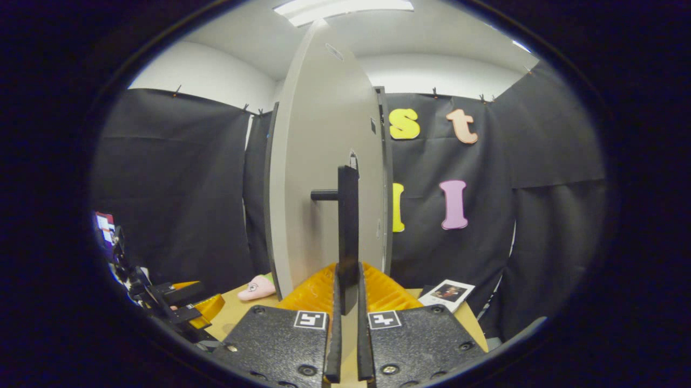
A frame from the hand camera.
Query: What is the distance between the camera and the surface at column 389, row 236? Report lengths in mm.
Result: 456 millimetres
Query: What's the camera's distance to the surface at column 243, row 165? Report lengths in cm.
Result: 103.8 centimetres
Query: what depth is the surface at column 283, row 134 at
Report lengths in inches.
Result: 4.2 inches
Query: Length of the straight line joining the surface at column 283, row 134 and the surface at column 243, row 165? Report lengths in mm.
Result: 1174 millimetres
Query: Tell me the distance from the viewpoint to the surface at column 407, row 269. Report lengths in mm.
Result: 827 millimetres
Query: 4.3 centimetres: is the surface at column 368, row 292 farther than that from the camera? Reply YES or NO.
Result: YES
